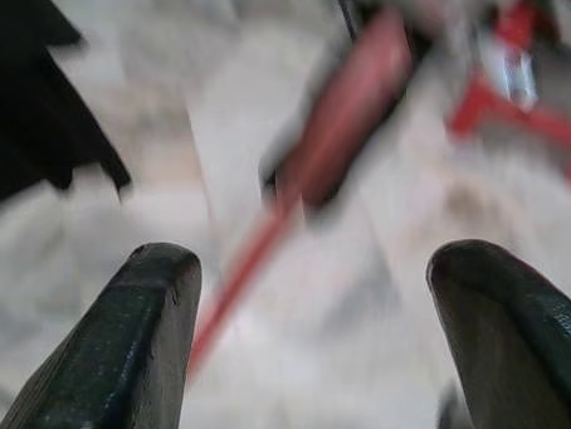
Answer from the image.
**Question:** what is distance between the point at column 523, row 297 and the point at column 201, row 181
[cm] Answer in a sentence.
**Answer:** My estimate is 101.2 cm.

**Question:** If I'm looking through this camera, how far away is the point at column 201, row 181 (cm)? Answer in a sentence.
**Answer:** I'd say 106.1 cm.

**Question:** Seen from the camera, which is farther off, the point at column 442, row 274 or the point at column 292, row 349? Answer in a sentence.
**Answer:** I'd go with the point at column 292, row 349.

